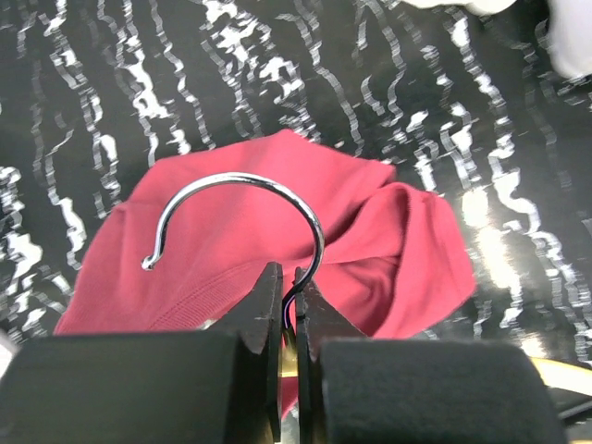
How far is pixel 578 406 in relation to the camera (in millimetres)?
334

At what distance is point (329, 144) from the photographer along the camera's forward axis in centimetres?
35.4

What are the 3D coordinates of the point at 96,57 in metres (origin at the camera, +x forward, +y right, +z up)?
(0.359, -0.202, 0.169)

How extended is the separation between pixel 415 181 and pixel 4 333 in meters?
0.420

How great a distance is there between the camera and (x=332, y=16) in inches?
14.28

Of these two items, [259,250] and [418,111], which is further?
[418,111]

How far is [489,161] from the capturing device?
0.353m

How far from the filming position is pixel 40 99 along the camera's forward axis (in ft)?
1.165

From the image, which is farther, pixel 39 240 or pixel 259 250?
pixel 39 240

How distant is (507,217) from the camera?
1.148 ft

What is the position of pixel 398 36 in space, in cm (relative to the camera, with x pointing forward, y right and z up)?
(36.2, 10.2, 19.1)

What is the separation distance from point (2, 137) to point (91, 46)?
125mm

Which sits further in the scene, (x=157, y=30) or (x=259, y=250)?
(x=157, y=30)

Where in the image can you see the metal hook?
(242, 178)

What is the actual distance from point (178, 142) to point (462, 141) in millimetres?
281

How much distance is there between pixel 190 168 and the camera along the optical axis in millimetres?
326

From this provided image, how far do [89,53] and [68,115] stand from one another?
0.218 ft

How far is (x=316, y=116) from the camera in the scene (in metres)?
0.356
